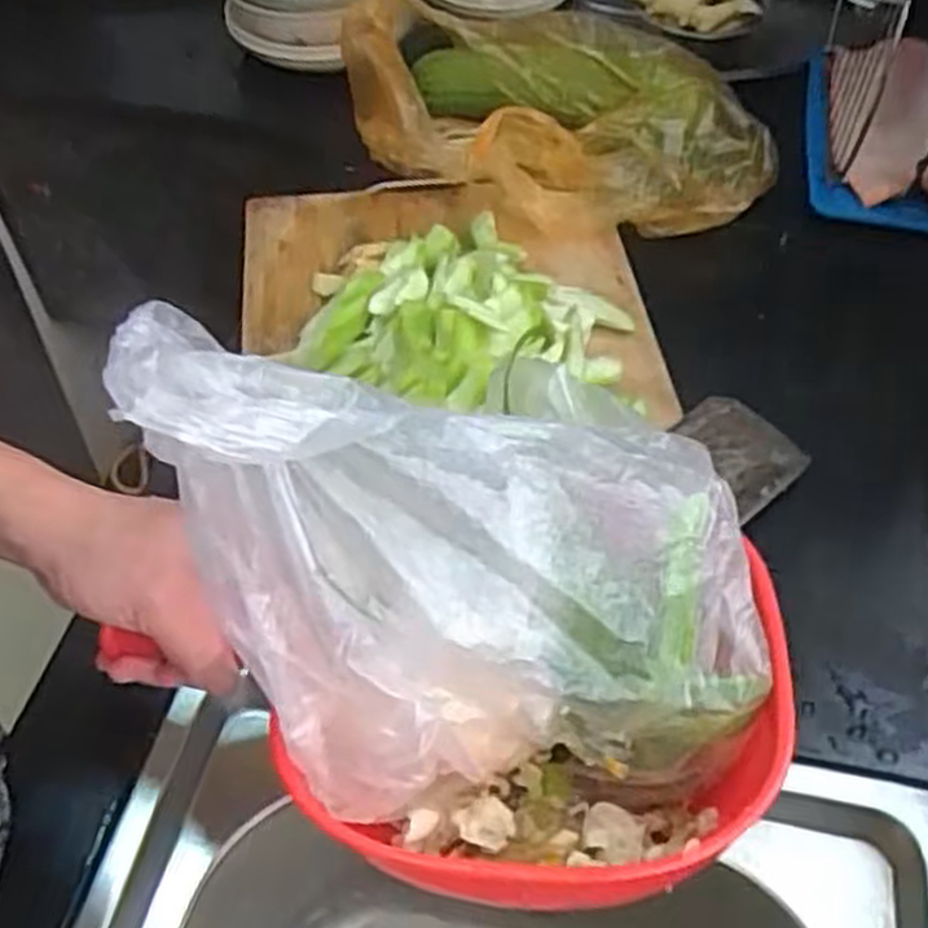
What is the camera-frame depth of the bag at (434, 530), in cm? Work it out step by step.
Edges: (111, 406), (746, 556)
Actual size across the view ≈ 22.9 cm
Size in the image = √((746 - 111)² + (556 - 406)²) = 652 px
Focal length ≈ 1000 px
Depth = focal length × actual size / size in the image = 1000 × 22.9 / 652 = 35.1 cm
